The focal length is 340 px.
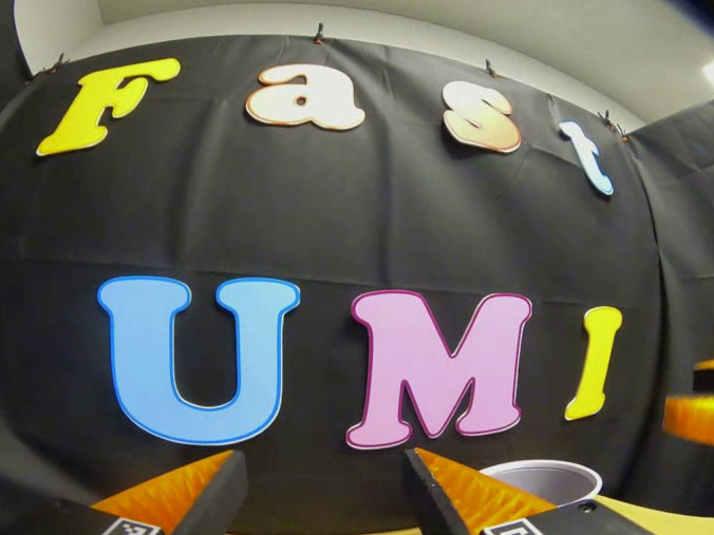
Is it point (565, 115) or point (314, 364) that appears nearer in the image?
point (314, 364)

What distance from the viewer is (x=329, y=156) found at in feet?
1.755

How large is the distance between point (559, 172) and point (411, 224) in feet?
1.349

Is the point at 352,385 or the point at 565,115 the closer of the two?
the point at 352,385

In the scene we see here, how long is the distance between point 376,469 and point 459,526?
0.507m

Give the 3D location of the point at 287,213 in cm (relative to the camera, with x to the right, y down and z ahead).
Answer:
(-10.4, -9.5, 50.4)

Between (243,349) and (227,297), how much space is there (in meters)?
0.090

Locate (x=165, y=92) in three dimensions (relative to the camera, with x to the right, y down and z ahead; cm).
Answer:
(-35.9, -40.7, 50.2)

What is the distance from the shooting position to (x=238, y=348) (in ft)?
1.465

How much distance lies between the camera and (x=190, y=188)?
1.570 feet

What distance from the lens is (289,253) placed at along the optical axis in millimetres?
494

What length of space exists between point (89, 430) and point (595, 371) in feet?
3.344

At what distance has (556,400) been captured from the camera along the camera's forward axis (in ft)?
1.822

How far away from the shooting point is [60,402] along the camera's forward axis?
0.369m

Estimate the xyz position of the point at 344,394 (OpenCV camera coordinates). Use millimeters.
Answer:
(-16, 218, 480)

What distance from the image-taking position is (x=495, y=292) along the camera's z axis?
1.809ft

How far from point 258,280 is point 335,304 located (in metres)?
0.121

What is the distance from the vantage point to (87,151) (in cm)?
45.1

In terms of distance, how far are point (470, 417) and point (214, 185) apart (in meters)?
0.613

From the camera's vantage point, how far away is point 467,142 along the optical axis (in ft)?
1.969
